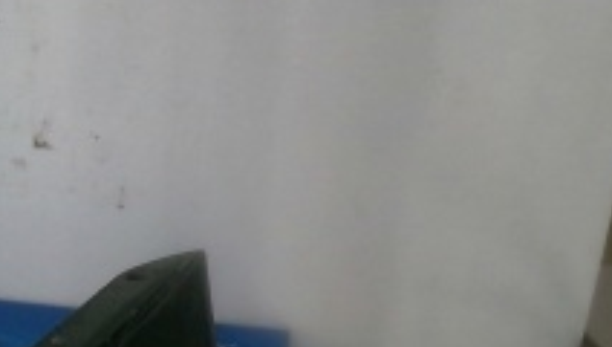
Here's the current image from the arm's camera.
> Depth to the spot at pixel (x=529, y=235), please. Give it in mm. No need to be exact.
275 millimeters
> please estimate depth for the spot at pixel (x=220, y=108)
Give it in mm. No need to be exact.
288 millimeters
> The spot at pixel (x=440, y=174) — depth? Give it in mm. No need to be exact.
277 millimeters
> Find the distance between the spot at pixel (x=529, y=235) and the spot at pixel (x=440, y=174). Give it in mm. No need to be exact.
50 millimeters
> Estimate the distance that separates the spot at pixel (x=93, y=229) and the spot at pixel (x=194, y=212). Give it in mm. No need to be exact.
48 millimeters
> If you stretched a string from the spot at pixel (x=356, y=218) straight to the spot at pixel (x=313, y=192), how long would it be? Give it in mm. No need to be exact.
23 millimeters
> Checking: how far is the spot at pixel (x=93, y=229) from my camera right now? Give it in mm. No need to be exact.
305 millimeters
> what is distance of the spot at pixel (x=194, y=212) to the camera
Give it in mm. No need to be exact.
297 millimeters
